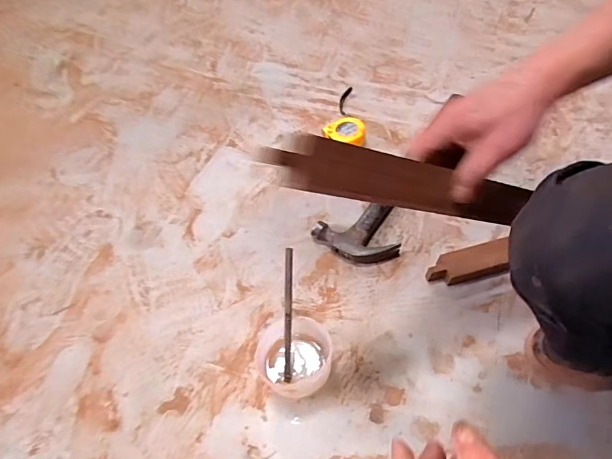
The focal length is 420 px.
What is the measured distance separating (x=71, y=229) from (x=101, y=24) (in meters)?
0.605

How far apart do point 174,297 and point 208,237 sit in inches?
4.45

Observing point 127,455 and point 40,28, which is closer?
point 127,455

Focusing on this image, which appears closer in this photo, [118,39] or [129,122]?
[129,122]

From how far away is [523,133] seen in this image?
339 millimetres

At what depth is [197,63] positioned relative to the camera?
0.941 m

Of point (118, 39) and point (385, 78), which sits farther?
point (118, 39)

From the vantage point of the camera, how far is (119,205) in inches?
29.68

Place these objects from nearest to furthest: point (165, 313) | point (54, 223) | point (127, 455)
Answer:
point (127, 455), point (165, 313), point (54, 223)

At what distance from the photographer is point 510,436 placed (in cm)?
53.9

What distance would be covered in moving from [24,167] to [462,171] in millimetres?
807

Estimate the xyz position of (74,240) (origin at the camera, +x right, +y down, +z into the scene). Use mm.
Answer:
(-395, 19, 720)

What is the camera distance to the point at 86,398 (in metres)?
0.587

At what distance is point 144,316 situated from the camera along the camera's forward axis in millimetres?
643

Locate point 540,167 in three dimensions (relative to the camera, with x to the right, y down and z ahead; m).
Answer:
(0.412, -0.109, 0.742)

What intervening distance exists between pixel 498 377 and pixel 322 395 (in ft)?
0.786

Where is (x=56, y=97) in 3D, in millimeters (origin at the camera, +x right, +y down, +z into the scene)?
(-539, -287, 912)

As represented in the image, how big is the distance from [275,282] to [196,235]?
0.163m

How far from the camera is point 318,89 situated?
880 millimetres

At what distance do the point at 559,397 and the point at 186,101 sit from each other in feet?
2.718

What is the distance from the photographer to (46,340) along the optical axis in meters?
0.632

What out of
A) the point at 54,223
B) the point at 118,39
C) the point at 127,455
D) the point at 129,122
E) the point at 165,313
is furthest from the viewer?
the point at 118,39

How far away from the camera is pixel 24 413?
58.0 cm
